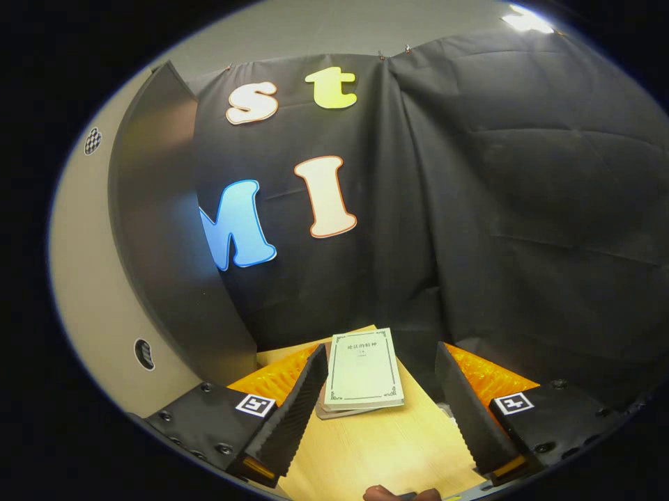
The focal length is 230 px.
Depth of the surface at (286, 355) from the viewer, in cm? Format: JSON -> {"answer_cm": 68.5}
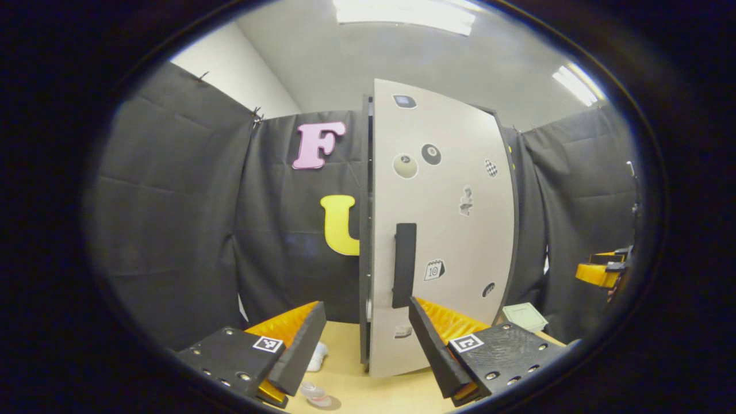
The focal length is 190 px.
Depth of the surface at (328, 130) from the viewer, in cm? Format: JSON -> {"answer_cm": 97.4}
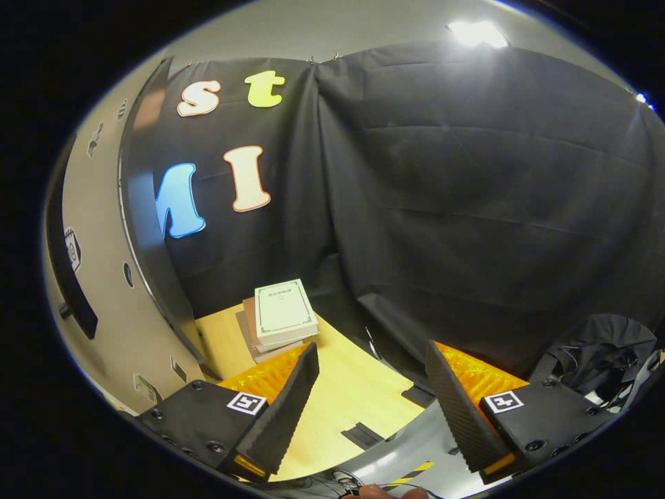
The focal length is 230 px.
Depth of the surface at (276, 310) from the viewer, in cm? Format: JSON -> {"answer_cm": 60.6}
